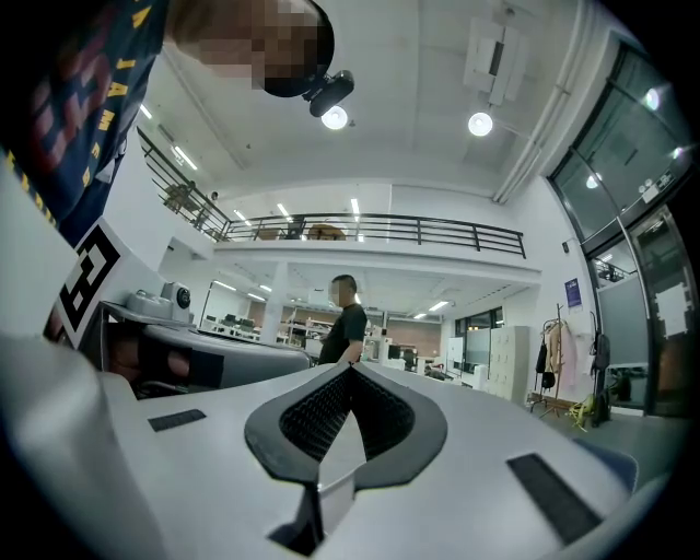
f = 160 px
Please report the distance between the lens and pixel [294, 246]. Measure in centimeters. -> Estimated at 311.4cm.
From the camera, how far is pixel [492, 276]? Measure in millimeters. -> Depth: 2468mm.
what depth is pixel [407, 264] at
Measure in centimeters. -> 276.8cm or so.
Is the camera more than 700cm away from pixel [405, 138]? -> Nope.
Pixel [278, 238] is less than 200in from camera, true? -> Yep.
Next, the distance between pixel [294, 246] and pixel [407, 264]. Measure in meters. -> roughly 2.150m
